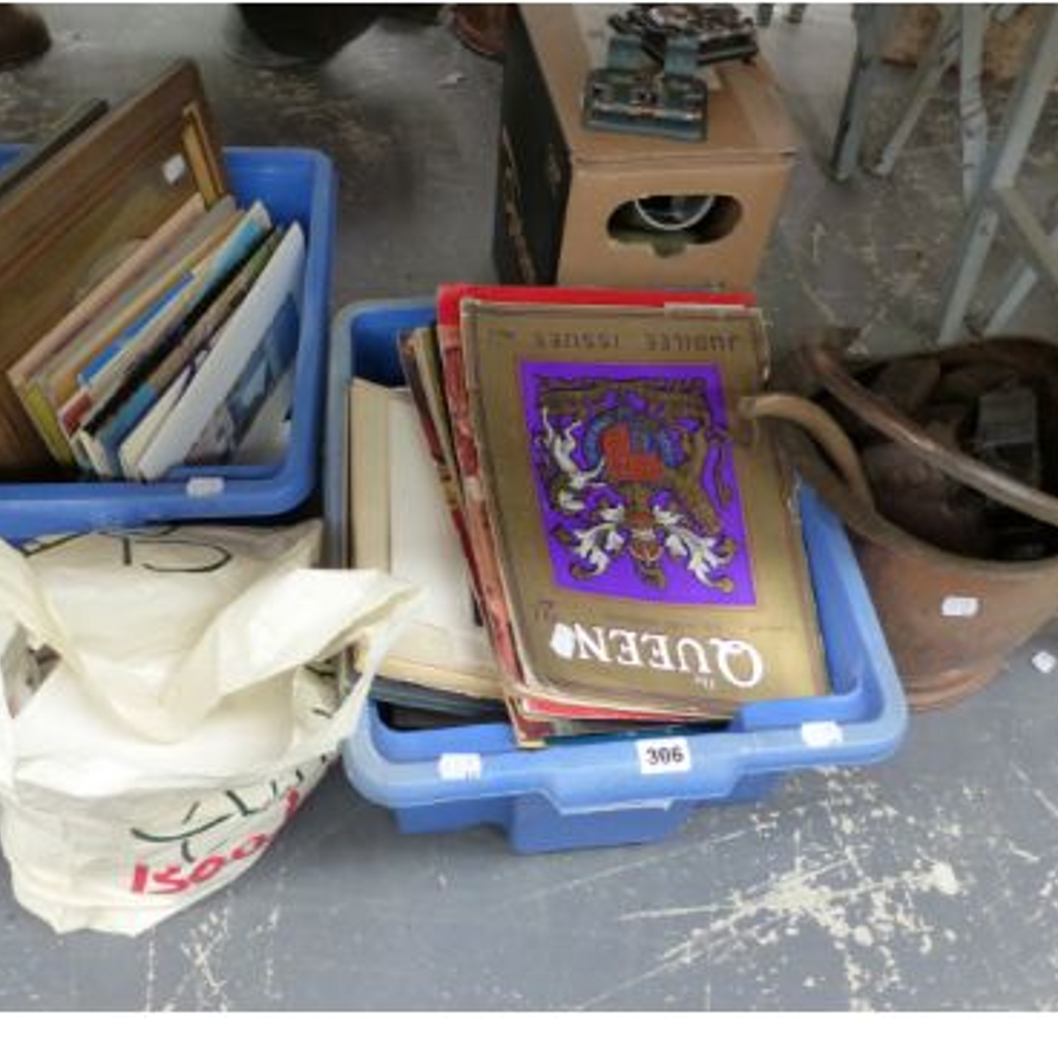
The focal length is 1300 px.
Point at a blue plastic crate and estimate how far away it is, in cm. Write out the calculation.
Location: (608, 763)
Edge pixels: (332, 550), (884, 757)
Size in pixels = sqrt((884 - 332)^2 + (757 - 550)^2) = 590 px
Physical size ≈ 45.4 cm
Distance from the camera = focal length * physical size / size in pixels = 1300 * 45.4 / 590 = 100.0 cm
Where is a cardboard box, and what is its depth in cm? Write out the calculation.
Location: (625, 171)
Edge pixels: (501, 125), (774, 222)
Size in pixels = sqrt((774 - 501)^2 + (222 - 125)^2) = 290 px
Physical size ≈ 29.1 cm
Distance from the camera = focal length * physical size / size in pixels = 1300 * 29.1 / 290 = 130.4 cm
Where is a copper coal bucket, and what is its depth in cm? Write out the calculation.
Location: (909, 527)
Edge pixels: (884, 363), (1024, 639)
Size in pixels = sqrt((1024 - 884)^2 + (639 - 363)^2) = 309 px
Physical size ≈ 26.4 cm
Distance from the camera = focal length * physical size / size in pixels = 1300 * 26.4 / 309 = 111.1 cm
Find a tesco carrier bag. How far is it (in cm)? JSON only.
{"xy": [139, 702], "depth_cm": 99.5}
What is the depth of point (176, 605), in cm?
104.2
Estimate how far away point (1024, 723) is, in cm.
129.7
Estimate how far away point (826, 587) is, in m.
1.120
